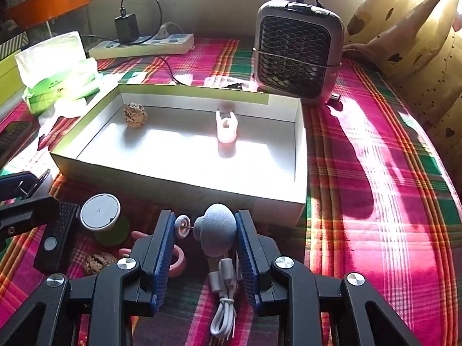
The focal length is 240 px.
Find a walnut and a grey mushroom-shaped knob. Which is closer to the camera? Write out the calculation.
Walnut: pixel (134, 116), depth ≈ 27.2 cm
Grey mushroom-shaped knob: pixel (218, 231), depth ≈ 10.4 cm
Compare the depths: 10.4 < 27.2
Closer: grey mushroom-shaped knob
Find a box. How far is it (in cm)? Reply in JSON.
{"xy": [173, 182], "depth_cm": 17.8}
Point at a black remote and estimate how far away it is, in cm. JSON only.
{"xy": [57, 239], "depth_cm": 16.1}
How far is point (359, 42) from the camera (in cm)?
41.5
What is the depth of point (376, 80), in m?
0.376
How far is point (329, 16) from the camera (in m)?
0.216
